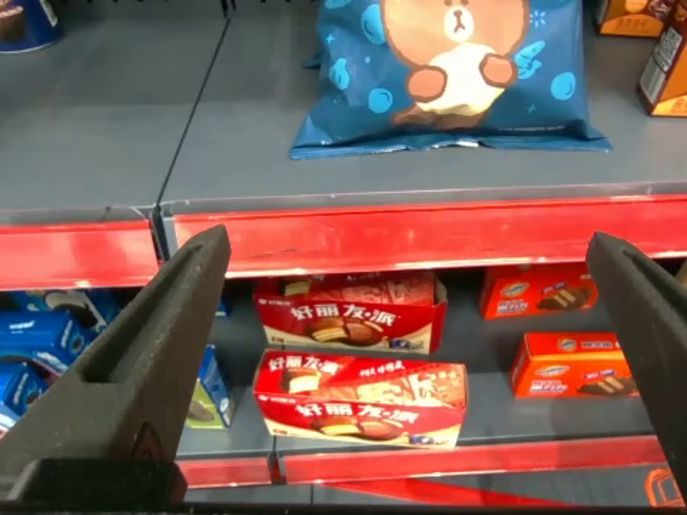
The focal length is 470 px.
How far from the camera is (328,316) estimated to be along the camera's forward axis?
600mm

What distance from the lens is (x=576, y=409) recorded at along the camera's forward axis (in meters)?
0.562

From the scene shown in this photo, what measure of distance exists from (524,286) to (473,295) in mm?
83

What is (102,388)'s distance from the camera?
2.95 inches

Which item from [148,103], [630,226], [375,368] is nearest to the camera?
[630,226]

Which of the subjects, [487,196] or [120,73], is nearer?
[487,196]

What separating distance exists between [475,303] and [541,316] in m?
0.096

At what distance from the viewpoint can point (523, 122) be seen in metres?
0.267

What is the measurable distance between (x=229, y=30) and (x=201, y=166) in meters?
0.185

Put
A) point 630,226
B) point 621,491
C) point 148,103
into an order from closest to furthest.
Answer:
point 630,226, point 148,103, point 621,491

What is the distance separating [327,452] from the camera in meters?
0.562

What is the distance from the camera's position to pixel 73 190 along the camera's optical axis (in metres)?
0.287

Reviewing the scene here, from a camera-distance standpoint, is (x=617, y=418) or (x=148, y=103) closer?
(x=148, y=103)

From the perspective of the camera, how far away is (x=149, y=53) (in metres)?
0.394

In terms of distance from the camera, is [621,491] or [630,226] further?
[621,491]

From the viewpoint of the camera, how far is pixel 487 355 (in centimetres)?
62.0

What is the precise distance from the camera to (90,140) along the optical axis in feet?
1.053

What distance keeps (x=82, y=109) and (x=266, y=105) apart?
0.438ft

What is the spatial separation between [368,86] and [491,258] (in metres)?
0.119

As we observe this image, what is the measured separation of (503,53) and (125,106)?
0.863 ft

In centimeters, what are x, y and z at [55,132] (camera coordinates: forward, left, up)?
(33.0, 19.5, 8.5)

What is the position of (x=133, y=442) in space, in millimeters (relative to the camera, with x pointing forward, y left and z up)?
(73, 32, -28)

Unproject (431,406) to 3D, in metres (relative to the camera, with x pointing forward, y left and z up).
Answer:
(0.477, -0.092, -0.154)
